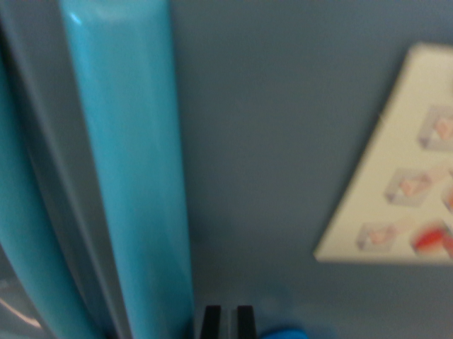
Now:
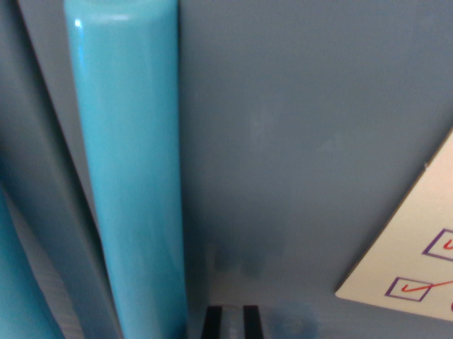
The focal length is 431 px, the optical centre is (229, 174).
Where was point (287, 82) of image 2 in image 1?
out of view
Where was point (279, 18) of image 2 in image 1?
out of view
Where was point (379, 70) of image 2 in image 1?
out of view
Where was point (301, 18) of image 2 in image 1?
out of view
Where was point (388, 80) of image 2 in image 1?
out of view
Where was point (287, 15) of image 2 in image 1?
out of view
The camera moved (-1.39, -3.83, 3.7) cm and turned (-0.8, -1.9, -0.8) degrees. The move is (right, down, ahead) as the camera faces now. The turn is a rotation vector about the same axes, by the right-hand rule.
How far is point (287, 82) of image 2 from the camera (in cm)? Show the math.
In image 1: out of view, so can't triangulate
Depth ≈ 10.1 cm
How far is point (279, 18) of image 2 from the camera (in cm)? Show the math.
In image 1: out of view, so can't triangulate
Depth ≈ 9.2 cm
